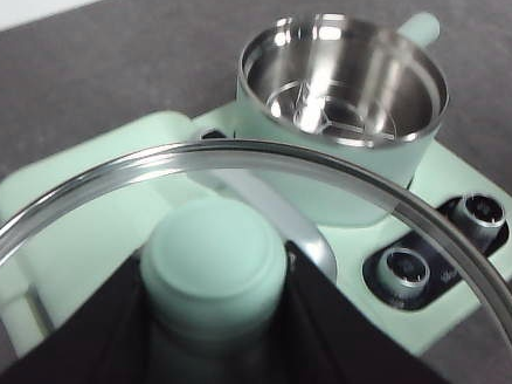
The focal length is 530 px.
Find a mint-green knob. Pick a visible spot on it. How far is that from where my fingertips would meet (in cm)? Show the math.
Where the fingertips would meet: pixel (218, 262), depth: about 12.3 cm
Mint-green knob: pixel (214, 258), depth: about 10.6 cm
Ahead = object depth - fingertip depth = 10.6 - 12.3 = -1.7 cm
Right of the fingertips: about -0.1 cm
Down from the fingertips: about -0.5 cm
Distance = sqrt(ahead^2 + right^2 + down^2) = sqrt((-1.7)^2 + (-0.1)^2 + (-0.5)^2) = 1.8 cm
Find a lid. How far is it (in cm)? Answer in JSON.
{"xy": [417, 281], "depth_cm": 35.3}
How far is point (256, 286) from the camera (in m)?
0.102
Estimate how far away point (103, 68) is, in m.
0.620
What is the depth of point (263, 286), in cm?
10.3
